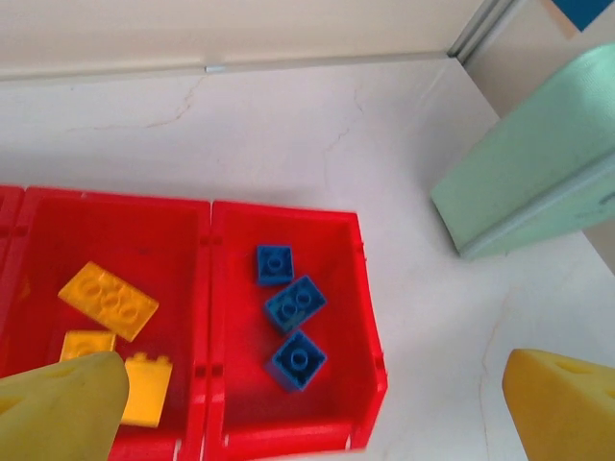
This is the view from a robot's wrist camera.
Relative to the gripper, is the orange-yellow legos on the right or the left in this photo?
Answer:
left
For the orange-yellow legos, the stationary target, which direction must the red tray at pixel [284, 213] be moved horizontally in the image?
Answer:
left
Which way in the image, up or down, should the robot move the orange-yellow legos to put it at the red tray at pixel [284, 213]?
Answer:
up
